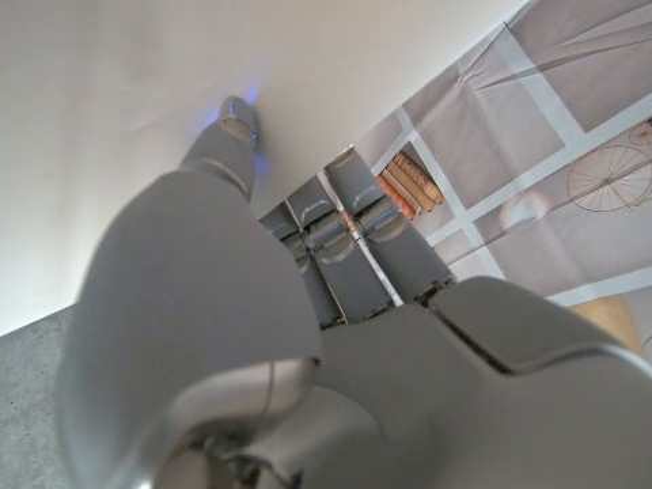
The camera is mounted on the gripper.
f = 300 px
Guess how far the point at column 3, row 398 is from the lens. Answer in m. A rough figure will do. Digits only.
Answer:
0.54
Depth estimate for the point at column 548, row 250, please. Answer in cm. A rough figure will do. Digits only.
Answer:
42
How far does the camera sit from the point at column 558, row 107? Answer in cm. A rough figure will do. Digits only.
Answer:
38
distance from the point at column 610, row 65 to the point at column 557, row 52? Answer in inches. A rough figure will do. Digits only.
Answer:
2
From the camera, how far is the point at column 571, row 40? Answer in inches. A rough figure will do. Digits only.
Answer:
14
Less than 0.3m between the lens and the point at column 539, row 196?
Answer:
no
